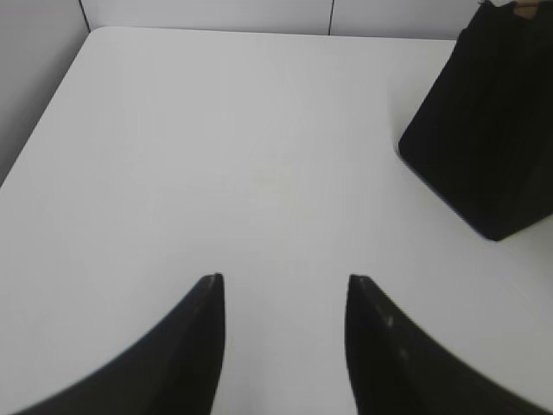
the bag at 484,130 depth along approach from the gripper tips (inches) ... 11.4
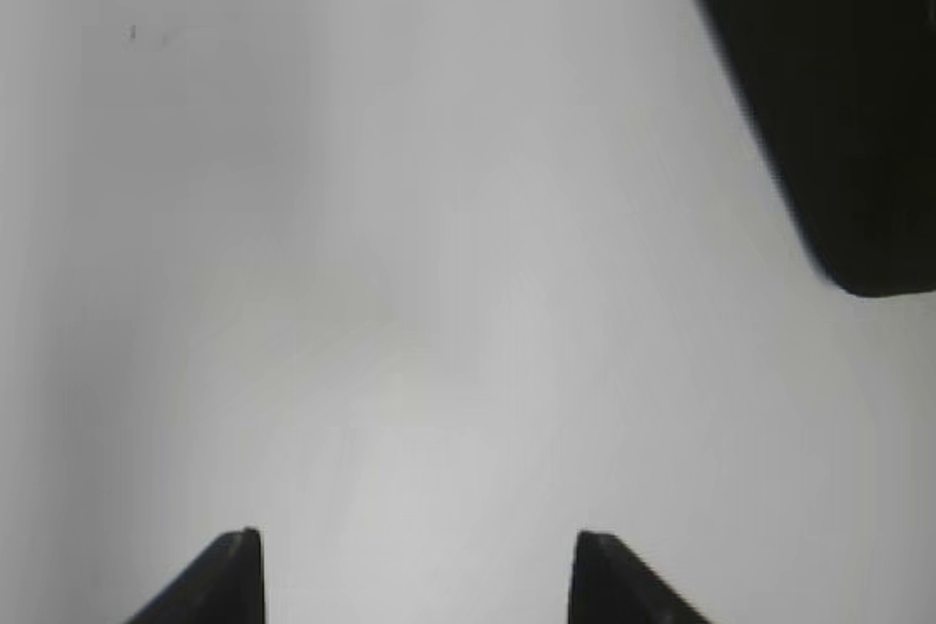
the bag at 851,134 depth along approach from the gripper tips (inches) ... 6.4
